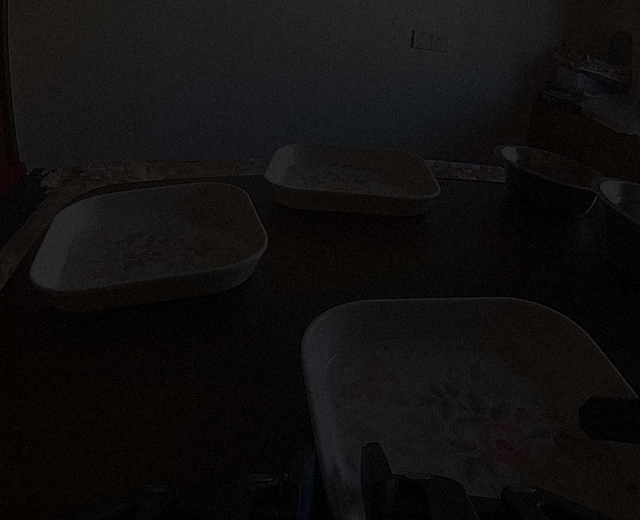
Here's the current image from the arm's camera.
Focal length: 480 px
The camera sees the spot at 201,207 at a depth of 1.2 feet.
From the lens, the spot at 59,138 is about 6.3 feet away.
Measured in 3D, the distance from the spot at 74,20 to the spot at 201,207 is 6.4 feet.
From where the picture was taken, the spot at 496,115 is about 7.1 feet away.
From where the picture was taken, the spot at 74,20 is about 5.5 feet away.
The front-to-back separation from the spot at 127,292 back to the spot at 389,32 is 5.6 feet.
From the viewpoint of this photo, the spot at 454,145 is 7.2 feet away.
